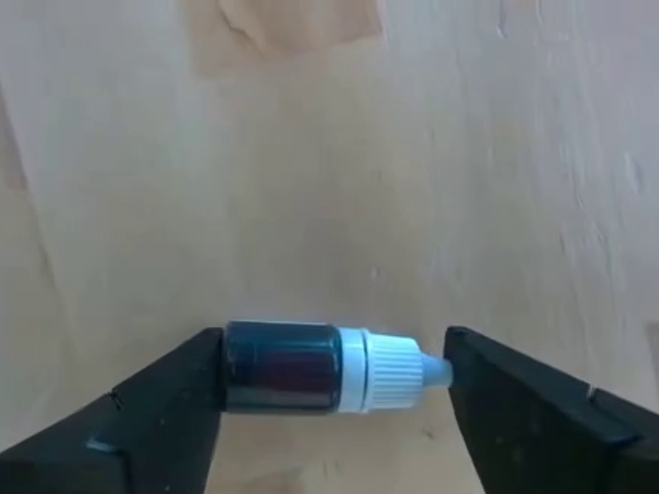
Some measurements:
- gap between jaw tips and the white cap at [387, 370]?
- 0.6 inches away.
